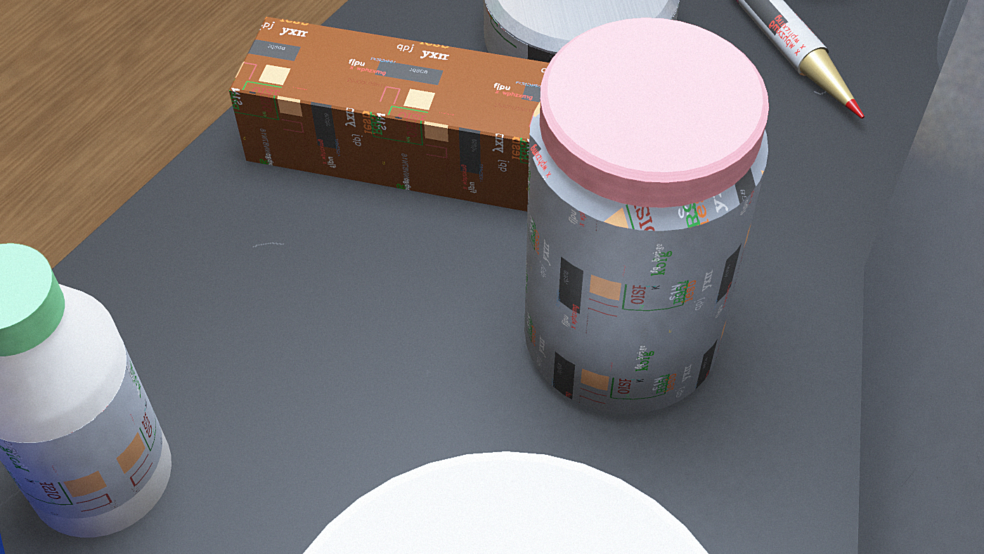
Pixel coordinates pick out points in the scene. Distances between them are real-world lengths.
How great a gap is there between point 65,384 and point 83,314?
0.02m

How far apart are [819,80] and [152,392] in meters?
0.30

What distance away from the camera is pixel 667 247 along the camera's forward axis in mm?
366

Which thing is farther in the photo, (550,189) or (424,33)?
(424,33)

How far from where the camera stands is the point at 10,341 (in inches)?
13.58

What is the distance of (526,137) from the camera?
47.2cm

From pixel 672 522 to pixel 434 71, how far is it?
0.665 ft

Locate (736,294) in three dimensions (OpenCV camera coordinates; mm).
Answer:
(94, 7, 481)

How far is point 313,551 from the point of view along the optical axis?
15.51 inches

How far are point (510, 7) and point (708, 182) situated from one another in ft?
0.67

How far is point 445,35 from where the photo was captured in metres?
0.57

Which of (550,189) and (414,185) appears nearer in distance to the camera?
(550,189)

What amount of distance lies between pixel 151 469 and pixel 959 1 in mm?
376

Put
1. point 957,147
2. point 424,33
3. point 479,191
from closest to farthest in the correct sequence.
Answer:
1. point 957,147
2. point 479,191
3. point 424,33

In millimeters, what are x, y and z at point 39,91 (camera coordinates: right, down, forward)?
(-541, -222, 1490)

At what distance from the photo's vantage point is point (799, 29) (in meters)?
0.55

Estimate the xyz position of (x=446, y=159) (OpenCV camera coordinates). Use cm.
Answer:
(-1.8, -4.6, 49.2)

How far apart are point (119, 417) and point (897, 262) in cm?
26.1

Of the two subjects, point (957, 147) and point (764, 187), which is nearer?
point (957, 147)

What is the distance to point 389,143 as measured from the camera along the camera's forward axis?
0.49 m

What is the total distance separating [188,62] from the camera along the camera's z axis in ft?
4.98

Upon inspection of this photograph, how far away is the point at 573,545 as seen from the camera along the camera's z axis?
41.0 centimetres

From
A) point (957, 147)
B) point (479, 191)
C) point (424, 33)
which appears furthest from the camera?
point (424, 33)
